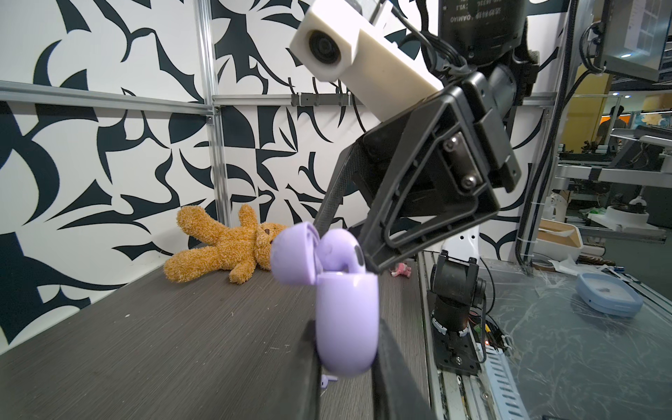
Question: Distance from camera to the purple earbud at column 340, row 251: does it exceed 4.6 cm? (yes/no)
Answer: Yes.

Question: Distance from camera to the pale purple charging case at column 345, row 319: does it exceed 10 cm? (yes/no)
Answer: No.

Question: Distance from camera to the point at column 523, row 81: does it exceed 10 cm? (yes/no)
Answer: Yes.

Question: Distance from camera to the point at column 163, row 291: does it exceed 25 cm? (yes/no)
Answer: Yes.

